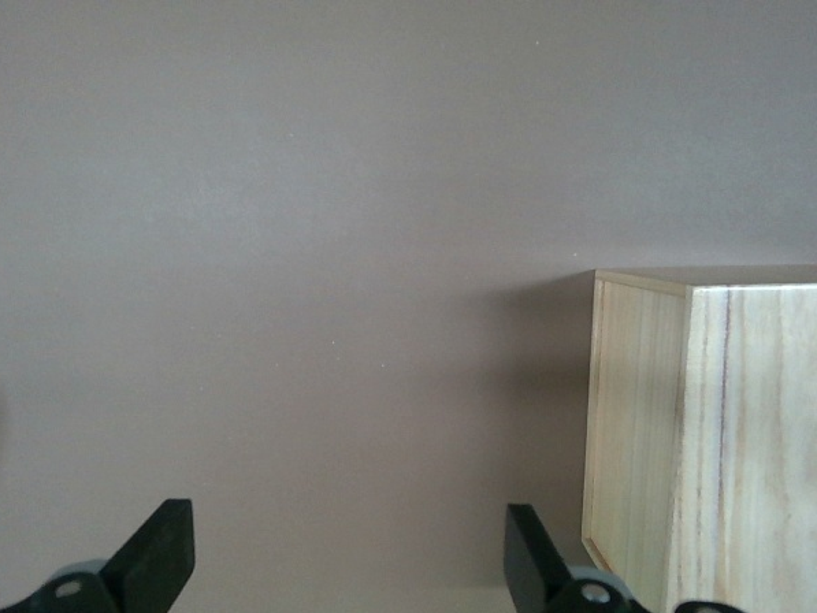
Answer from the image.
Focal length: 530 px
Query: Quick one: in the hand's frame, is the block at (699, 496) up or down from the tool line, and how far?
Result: down by 9.6 cm
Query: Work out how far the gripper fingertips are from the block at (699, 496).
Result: 39.2 cm
